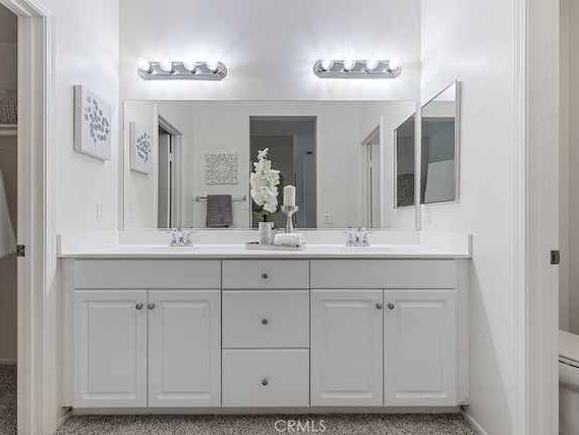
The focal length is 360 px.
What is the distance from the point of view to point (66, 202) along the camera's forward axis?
5.79 feet

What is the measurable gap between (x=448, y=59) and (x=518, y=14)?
2.08 ft

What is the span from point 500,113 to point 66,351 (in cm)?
225

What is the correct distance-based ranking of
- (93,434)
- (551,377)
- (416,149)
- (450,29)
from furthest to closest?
1. (416,149)
2. (450,29)
3. (93,434)
4. (551,377)

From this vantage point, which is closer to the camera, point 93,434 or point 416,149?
point 93,434

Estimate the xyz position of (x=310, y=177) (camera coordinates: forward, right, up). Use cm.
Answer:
(240, 14, 26)

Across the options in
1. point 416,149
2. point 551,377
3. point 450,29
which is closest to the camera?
point 551,377

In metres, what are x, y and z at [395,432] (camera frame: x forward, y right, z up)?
(1.71, 0.50, -1.01)

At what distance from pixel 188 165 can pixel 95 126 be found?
59cm

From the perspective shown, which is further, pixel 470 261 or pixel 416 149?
pixel 416 149

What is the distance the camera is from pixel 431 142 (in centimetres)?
221

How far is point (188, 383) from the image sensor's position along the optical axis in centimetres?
174

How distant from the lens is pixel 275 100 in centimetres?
242

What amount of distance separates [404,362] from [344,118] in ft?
4.98

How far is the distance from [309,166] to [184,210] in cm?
88

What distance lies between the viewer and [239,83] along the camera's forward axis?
2425mm

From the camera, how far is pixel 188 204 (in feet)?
7.81

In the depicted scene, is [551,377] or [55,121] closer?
[551,377]

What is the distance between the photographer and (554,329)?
4.57 ft

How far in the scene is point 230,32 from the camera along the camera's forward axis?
7.94ft

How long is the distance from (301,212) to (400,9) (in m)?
1.51

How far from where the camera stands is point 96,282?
5.70 feet

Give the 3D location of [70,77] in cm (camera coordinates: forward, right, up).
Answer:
(180, -111, 70)
